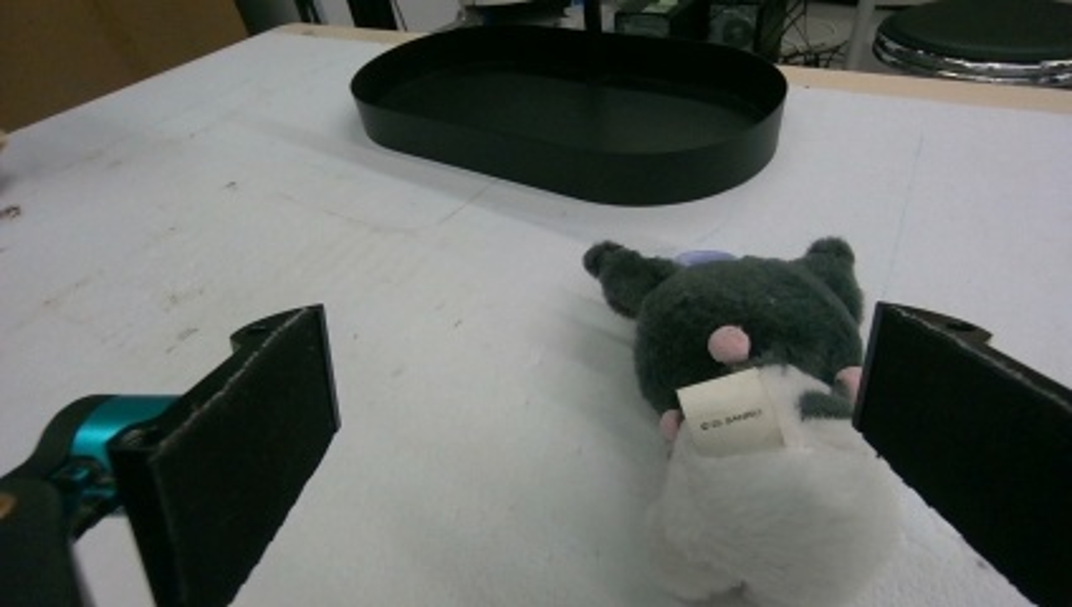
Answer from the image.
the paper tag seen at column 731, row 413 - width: 1.7 cm
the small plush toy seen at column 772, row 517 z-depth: 10.8 cm
